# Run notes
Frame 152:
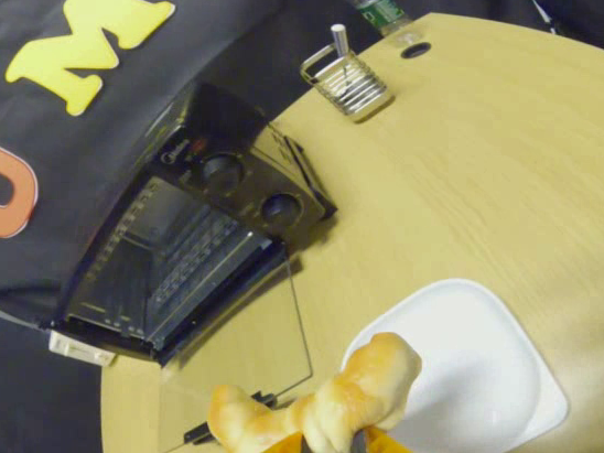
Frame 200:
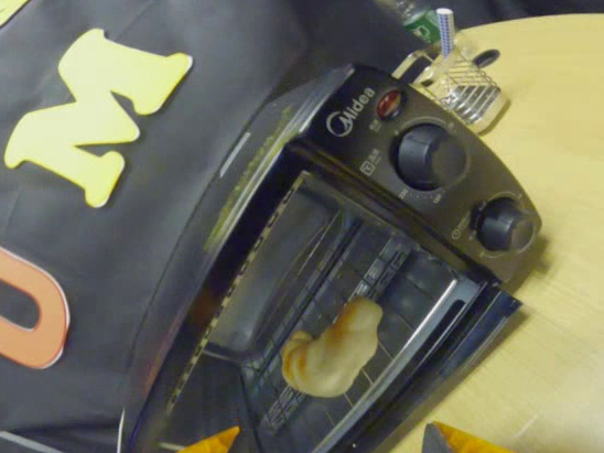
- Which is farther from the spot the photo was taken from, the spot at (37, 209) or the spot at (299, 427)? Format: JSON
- {"result": "spot at (37, 209)"}
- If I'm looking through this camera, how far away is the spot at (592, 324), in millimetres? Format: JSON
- {"result_mm": 153}
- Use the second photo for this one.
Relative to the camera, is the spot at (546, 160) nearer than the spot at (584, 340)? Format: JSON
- {"result": false}
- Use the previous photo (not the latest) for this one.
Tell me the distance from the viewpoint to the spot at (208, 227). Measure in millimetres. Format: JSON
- {"result_mm": 480}
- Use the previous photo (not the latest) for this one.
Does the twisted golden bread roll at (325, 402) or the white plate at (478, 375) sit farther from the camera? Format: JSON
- {"result": "white plate"}
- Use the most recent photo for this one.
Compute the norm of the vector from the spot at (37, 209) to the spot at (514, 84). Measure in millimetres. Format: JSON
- {"result_mm": 803}
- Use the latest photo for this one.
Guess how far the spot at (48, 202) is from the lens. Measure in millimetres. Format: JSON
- {"result_mm": 564}
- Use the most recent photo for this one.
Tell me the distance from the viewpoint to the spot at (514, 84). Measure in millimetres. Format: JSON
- {"result_mm": 348}
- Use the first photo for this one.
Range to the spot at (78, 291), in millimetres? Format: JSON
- {"result_mm": 346}
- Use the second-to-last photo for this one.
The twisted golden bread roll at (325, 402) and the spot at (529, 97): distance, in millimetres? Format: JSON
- {"result_mm": 361}
